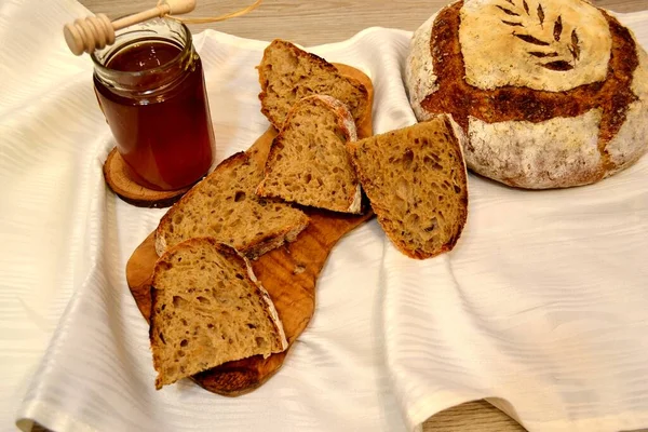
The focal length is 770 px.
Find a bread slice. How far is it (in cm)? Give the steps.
Pixel: (231, 212)
Opposite edges: (162, 217), (305, 214)
Span in pixels = √((305 − 162)² + (217 − 214)²) = 143 px
Physical span ≈ 10.0 cm
Distance = focal length × physical span ÷ span in pixels = 770 × 10.0 ÷ 143 = 53.8 cm
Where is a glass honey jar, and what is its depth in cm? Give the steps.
Pixel: (157, 103)
Opposite edges: (137, 25), (176, 187)
Span in pixels = √((176 − 137)² + (187 − 25)²) = 167 px
Physical span ≈ 11.4 cm
Distance = focal length × physical span ÷ span in pixels = 770 × 11.4 ÷ 167 = 52.6 cm
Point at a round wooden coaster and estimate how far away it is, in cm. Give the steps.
Pixel: (133, 188)
Opposite edges: (104, 169), (171, 204)
Span in pixels = √((171 − 104)² + (204 − 169)²) = 76 px
Physical span ≈ 5.6 cm
Distance = focal length × physical span ÷ span in pixels = 770 × 5.6 ÷ 76 = 56.7 cm
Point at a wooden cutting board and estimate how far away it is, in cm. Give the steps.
Pixel: (272, 272)
Opposite edges: (194, 379), (373, 91)
Span in pixels = √((373 − 194)² + (379 − 91)²) = 339 px
Physical span ≈ 22.9 cm
Distance = focal length × physical span ÷ span in pixels = 770 × 22.9 ÷ 339 = 52.0 cm
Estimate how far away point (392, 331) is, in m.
0.476
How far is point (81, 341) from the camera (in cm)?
46.3
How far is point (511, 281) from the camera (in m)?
0.513
